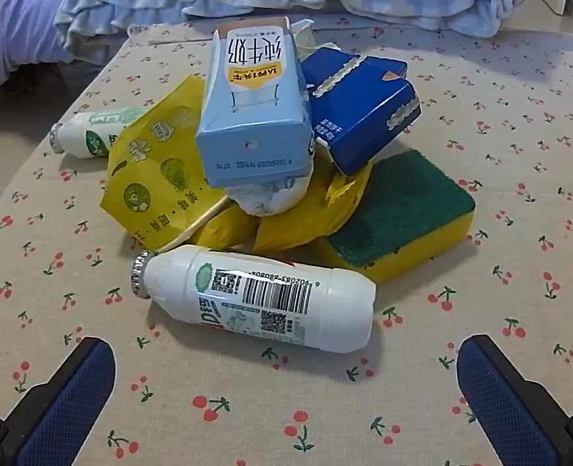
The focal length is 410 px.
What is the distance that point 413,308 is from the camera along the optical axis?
0.670ft

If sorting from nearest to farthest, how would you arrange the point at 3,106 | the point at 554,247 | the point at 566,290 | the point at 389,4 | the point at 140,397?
the point at 140,397 < the point at 566,290 < the point at 554,247 < the point at 389,4 < the point at 3,106

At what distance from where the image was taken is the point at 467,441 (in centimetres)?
15.4

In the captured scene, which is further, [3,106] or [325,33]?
[3,106]

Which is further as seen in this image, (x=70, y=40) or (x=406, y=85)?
(x=70, y=40)

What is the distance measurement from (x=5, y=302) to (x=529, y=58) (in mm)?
573

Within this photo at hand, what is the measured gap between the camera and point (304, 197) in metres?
0.201

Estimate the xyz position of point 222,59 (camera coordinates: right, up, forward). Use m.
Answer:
(-0.035, 0.094, 0.207)

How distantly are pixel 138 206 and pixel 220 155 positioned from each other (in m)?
0.069

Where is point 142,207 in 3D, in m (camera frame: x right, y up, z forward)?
(-0.080, 0.014, 0.218)

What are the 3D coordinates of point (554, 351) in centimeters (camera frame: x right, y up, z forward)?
(14.1, -6.3, 17.7)

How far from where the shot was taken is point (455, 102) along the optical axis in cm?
33.6

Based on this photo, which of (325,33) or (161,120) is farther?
(325,33)

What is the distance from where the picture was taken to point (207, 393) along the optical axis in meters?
0.180

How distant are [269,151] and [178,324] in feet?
0.330

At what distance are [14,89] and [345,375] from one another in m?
1.431

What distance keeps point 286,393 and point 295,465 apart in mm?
35

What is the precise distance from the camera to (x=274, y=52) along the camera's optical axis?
0.209 metres

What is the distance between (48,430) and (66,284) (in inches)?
6.96

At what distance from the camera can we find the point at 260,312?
0.175 meters

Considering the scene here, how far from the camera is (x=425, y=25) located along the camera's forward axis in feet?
1.350

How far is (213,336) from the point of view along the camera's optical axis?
0.200m

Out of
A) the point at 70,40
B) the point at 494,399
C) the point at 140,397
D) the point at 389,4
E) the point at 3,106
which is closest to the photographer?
the point at 494,399
